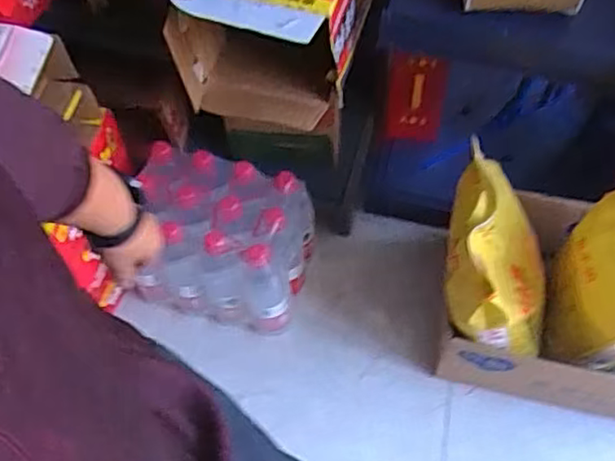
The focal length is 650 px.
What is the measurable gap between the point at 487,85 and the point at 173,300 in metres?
0.917

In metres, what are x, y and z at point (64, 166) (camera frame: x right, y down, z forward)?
(-0.175, -0.046, 0.487)

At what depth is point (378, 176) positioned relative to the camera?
60.91 inches

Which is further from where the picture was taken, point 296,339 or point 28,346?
point 296,339

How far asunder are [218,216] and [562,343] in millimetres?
704

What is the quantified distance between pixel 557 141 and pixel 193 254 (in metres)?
0.954

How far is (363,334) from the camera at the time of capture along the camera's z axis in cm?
141.3

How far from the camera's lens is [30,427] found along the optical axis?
20.7cm

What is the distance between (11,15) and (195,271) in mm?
535

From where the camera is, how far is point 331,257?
59.53 inches

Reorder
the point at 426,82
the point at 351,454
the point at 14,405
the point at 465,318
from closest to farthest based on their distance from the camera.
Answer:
1. the point at 14,405
2. the point at 465,318
3. the point at 351,454
4. the point at 426,82

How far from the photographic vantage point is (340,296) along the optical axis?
1456mm

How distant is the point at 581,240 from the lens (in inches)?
43.63

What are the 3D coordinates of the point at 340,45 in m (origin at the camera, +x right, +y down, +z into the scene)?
(0.054, -0.292, 1.038)

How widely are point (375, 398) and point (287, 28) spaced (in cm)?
80.6

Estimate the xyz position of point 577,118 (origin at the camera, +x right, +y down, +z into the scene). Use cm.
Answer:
(67.2, -27.8, 157.5)

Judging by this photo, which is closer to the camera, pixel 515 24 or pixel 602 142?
pixel 515 24

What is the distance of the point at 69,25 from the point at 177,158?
0.310 m

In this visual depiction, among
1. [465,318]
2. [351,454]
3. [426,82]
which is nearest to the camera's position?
[465,318]

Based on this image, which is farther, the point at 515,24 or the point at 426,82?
the point at 426,82

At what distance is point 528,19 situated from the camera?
1034mm

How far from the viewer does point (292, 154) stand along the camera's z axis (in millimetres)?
1391

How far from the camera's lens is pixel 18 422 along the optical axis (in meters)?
0.204
